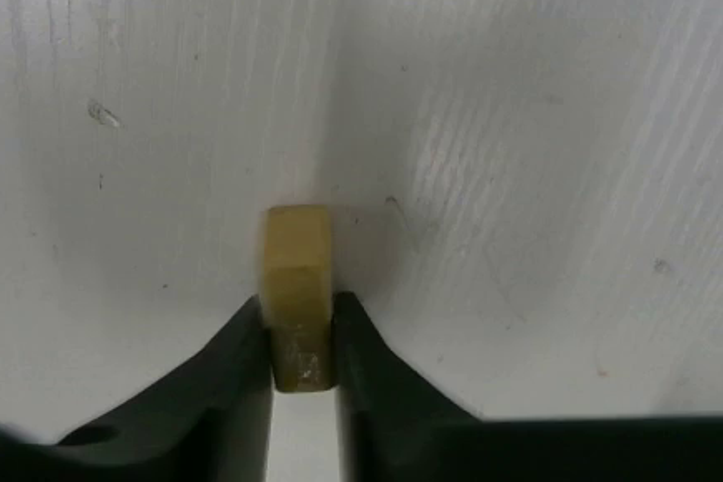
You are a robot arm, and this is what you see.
Q1. Any idea how wide the small yellow block is? Report lengths in inches. Answer in a sentence.
A1. It measures about 0.5 inches.

